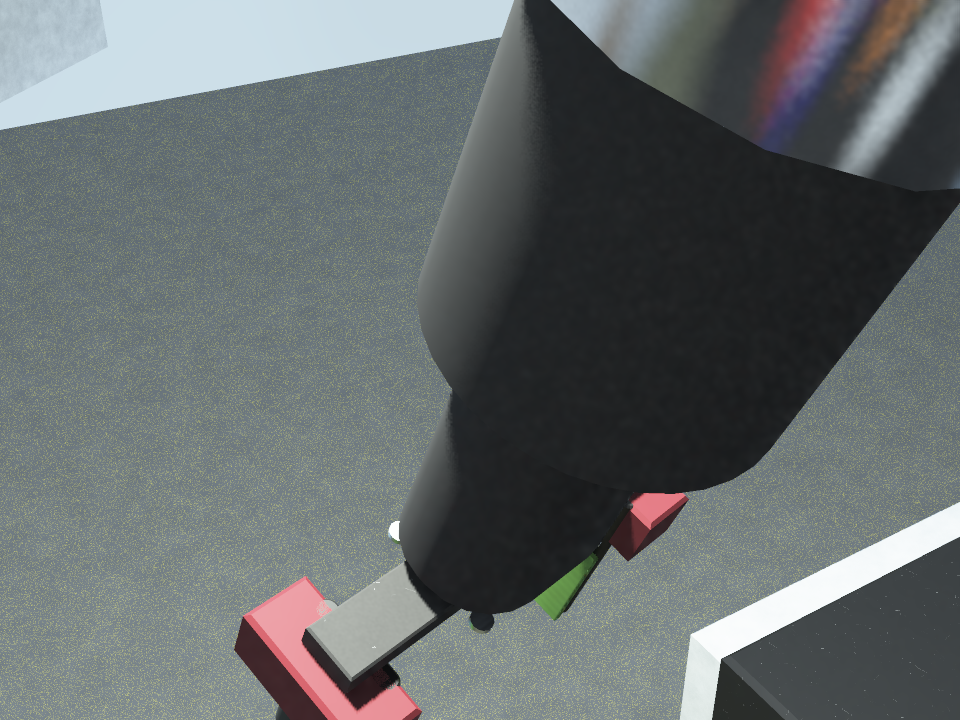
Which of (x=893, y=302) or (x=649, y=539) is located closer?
(x=649, y=539)

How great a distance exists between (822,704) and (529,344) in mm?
617

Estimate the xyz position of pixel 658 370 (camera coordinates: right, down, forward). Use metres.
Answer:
(0.024, 0.001, 0.155)

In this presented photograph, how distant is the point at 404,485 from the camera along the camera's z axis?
2172mm

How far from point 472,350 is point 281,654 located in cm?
8.2

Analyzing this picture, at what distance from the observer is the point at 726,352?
0.15 meters

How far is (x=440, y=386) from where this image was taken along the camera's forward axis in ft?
8.06

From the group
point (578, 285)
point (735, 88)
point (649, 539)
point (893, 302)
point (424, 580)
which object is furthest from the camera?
point (893, 302)

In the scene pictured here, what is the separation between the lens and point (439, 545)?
0.701 ft

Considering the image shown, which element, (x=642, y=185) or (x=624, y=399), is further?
(x=624, y=399)

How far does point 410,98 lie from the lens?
156.52 inches

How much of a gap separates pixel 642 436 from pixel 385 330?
2.50 meters

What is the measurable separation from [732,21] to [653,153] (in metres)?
0.02

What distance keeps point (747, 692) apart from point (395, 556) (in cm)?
132.3

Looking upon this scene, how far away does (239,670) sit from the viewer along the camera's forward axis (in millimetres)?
1786

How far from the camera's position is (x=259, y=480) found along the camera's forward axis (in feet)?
7.17

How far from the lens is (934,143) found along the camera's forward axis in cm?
11.9

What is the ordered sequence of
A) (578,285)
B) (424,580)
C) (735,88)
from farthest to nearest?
1. (424,580)
2. (578,285)
3. (735,88)

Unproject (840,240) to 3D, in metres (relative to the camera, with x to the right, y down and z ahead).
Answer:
(0.043, -0.014, 0.138)

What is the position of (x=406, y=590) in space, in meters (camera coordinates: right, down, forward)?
(-0.014, 0.045, 0.226)

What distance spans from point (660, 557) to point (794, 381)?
1.89m

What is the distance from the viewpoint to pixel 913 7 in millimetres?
108

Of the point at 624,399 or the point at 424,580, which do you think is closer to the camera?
the point at 624,399
